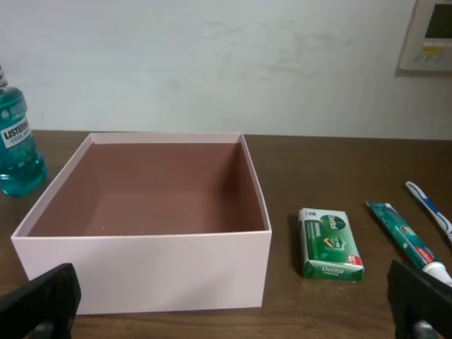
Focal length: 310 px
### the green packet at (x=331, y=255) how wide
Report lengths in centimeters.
Maybe 5.5 cm.

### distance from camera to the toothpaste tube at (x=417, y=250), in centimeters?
Looks like 32.0 cm.

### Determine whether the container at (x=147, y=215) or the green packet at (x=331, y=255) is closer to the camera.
That would be the green packet.

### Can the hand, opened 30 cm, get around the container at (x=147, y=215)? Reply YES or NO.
YES

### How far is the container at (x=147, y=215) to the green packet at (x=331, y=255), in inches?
My estimate is 8.9 in.

